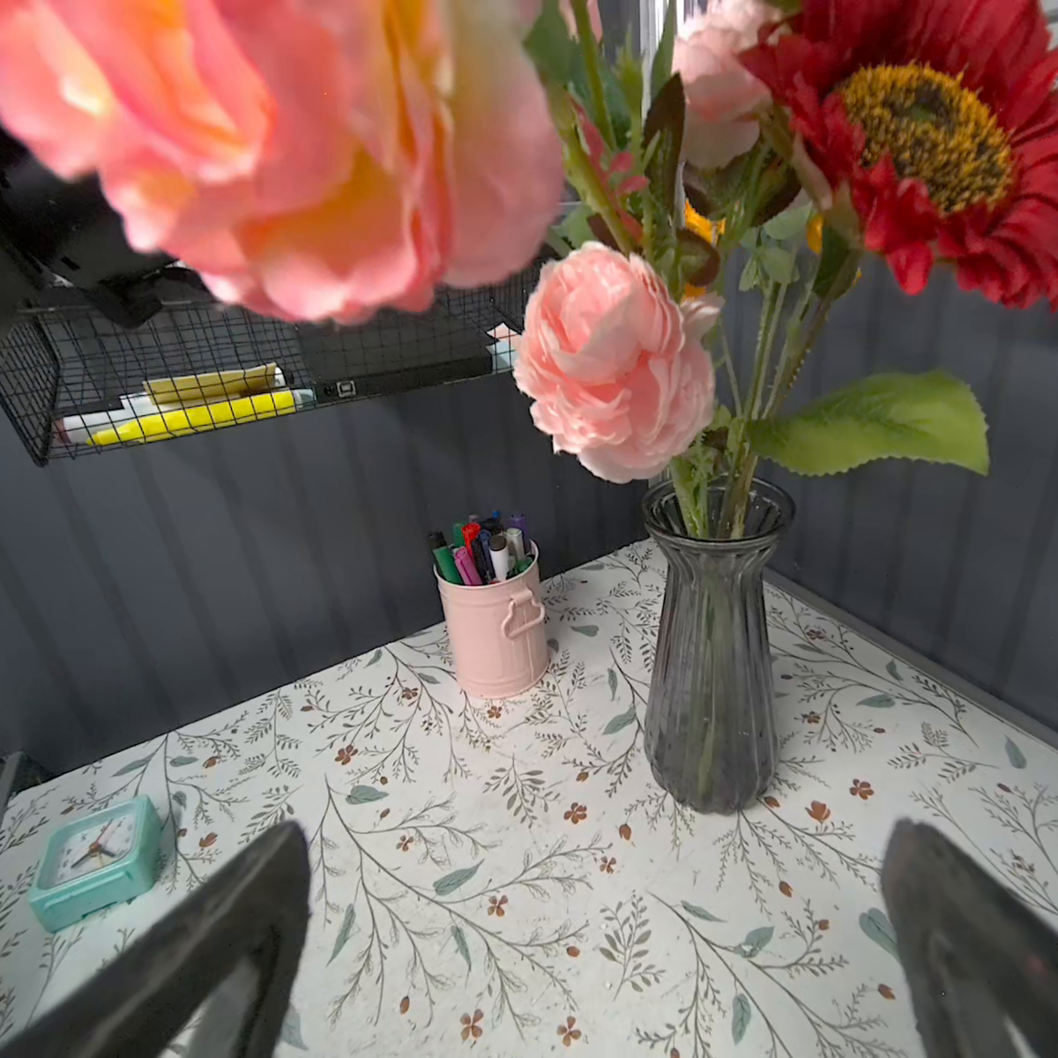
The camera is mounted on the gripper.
Q1. In pixel coordinates with the origin at the top-left and y increasing downward, which has the smaller y value: the pink flower @ (611,365) or the vase?
[A] the pink flower
[B] the vase
A1. A

Q2. Suppose someone stood far beyond both objects, looking straight back toward the camera. Which would be farther from them, the vase or the pink flower @ (611,365)?
[A] the vase
[B] the pink flower
A2. B

Q3. Would it be a mistake to say the pink flower @ (611,365) is farther from the camera than the vase?
[A] no
[B] yes
A3. B

Q4. A puck slides from the vase horizontally toward the left border of the image. Will it go over the image's central vertical line?
[A] yes
[B] no
A4. A

